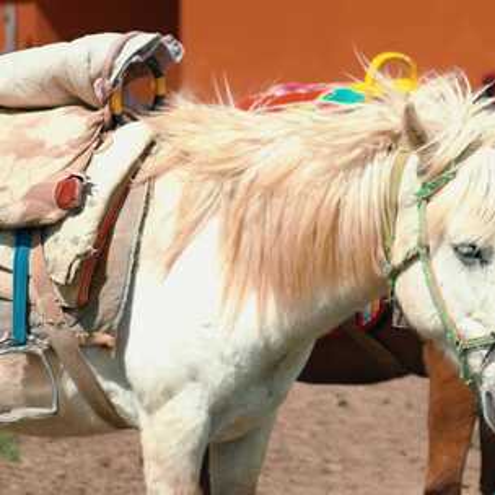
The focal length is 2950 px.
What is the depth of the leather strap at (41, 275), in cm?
600.0
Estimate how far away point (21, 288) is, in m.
6.035
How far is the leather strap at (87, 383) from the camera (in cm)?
598.8
